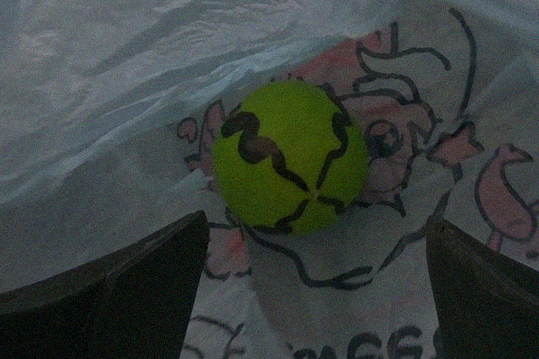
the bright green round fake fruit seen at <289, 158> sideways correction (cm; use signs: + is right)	-1.3
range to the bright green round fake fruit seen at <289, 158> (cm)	19.1
